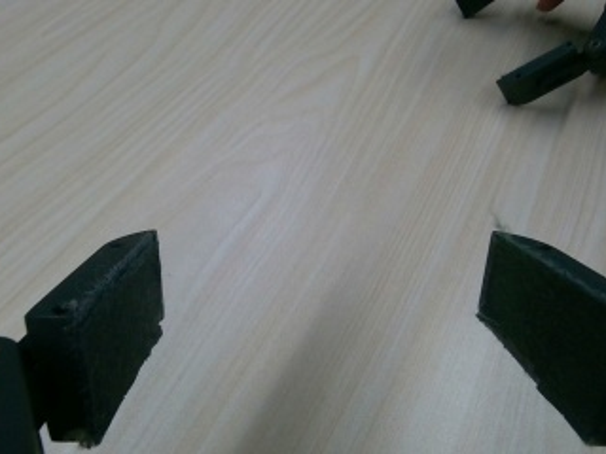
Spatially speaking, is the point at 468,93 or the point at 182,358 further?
the point at 468,93

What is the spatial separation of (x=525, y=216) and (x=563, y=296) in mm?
156

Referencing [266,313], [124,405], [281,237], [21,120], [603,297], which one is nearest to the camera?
[603,297]

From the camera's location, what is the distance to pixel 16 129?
22.0 centimetres

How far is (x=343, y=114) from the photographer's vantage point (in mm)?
245

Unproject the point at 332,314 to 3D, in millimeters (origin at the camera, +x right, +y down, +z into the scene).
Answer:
(12, 38, 178)

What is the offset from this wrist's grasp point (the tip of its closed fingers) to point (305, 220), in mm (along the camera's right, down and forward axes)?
(-4, -11, 89)

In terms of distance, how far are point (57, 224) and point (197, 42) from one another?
153 mm

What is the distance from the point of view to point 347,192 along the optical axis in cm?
21.5

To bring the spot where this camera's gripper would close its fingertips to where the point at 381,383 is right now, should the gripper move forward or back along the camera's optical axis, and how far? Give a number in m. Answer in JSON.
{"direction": "forward", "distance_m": 0.051}

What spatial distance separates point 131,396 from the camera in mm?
154

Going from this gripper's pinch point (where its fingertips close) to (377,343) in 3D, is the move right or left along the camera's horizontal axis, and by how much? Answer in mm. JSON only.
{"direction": "right", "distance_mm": 26}

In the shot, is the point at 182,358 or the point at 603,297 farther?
the point at 182,358

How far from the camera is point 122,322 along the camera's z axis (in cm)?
7.4

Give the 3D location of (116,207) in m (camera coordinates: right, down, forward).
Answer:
(-0.092, -0.010, 0.199)

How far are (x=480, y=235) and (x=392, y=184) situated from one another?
0.164ft

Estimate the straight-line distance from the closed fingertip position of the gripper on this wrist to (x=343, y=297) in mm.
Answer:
74

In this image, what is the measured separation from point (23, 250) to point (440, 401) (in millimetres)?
192

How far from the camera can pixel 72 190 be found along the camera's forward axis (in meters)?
0.20

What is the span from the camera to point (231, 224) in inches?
7.82

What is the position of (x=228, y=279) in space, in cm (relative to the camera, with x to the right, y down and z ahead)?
(-3.4, 2.3, 18.3)

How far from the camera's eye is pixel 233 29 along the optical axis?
282 mm

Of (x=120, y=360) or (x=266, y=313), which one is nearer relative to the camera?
(x=120, y=360)

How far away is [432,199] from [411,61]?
11.4cm

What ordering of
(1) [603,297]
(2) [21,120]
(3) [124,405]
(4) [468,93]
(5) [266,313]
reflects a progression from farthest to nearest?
(4) [468,93] → (2) [21,120] → (5) [266,313] → (3) [124,405] → (1) [603,297]

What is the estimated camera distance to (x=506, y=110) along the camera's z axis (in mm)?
258

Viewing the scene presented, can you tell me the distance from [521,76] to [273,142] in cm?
14.8
